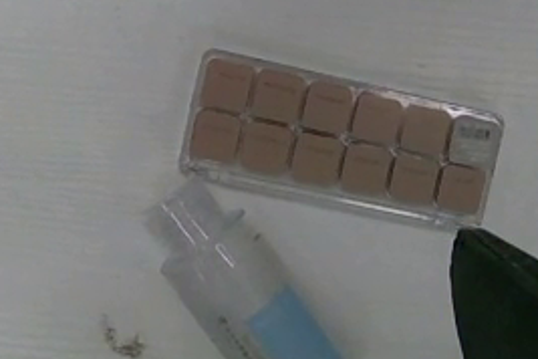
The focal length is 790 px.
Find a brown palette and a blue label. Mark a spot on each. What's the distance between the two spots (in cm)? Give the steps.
Brown palette: pixel (275, 128), depth ≈ 31.4 cm
Blue label: pixel (293, 339), depth ≈ 29.4 cm
Offset across the image ≈ 8.0 cm
Depth offset = 31.4 - 29.4 = 2.0 cm
Straight-line distance = √(offset across the image² + depth offset²) = √(8.0² + 2.0²) = 8.2 cm
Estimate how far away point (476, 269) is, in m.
0.133
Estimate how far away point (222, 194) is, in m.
0.326
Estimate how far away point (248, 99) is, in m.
0.313
